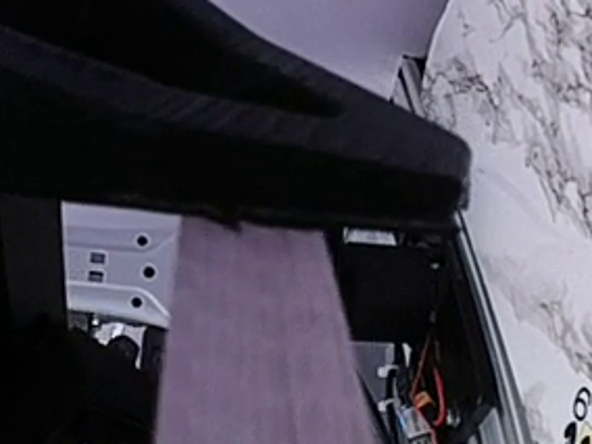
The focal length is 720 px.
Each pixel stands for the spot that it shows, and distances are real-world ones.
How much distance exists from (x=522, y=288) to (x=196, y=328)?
0.327 m

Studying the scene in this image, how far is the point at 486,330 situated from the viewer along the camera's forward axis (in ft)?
1.277

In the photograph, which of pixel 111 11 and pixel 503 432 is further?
pixel 503 432

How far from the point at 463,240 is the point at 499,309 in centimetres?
6.8

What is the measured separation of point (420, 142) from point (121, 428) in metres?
0.094

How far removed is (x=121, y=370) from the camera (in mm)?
146

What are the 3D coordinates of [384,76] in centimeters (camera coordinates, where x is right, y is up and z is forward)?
(7.7, 12.4, 60.5)

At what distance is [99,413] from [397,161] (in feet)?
0.312

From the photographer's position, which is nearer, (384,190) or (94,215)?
(384,190)

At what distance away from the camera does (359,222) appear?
0.224ft

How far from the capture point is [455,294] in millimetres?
418

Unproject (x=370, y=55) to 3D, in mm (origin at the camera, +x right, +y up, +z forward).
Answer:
(63, 139, 588)

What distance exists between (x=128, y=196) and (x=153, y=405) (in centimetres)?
8.6

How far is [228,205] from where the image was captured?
0.066 metres

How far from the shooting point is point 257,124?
2.61 inches

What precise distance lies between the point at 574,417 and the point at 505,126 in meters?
0.170

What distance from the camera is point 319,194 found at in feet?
0.219

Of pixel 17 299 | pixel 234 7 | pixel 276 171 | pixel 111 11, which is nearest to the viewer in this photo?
pixel 276 171

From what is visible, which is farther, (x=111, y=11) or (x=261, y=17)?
(x=261, y=17)

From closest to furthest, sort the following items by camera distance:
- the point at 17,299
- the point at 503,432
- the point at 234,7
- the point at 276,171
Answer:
the point at 276,171, the point at 17,299, the point at 503,432, the point at 234,7

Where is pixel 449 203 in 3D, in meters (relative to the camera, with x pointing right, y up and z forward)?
(0.015, 0.002, 0.069)

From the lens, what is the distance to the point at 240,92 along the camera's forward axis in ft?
0.284

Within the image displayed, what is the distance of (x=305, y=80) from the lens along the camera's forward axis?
0.268 ft
